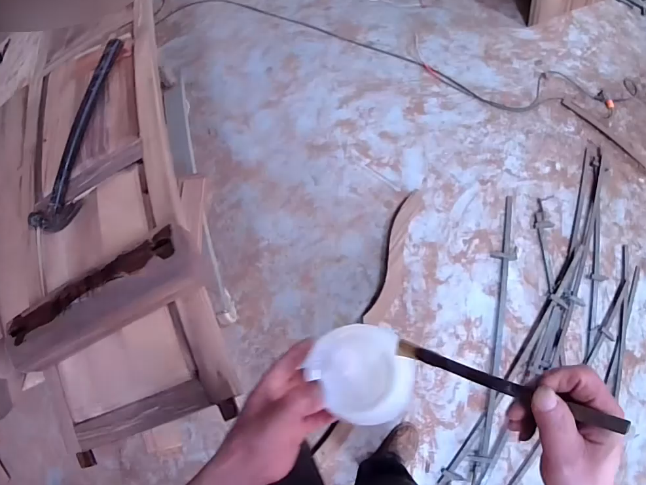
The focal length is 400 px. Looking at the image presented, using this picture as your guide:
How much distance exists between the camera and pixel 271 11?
171.0 centimetres

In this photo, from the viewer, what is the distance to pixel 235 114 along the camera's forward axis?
159.1 centimetres

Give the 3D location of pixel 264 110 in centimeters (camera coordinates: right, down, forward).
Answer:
(-25.1, -52.6, 155.9)

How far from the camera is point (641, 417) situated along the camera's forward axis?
104.2 centimetres

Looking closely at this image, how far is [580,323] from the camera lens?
1191 millimetres

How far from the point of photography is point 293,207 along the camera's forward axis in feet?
4.773

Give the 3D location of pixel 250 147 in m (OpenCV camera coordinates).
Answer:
(-0.292, -0.367, 1.540)

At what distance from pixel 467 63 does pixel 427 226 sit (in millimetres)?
779

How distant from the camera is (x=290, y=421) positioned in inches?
12.30

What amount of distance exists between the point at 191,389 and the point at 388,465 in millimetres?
774

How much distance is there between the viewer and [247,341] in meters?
1.337

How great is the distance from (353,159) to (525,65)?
2.987 feet

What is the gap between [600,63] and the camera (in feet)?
4.924

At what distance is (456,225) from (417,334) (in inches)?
15.90

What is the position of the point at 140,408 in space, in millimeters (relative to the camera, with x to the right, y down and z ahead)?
(-305, 257, 561)

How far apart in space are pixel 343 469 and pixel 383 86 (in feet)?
4.671

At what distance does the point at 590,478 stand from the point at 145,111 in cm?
82.3

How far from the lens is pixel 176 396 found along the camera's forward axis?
54.9cm
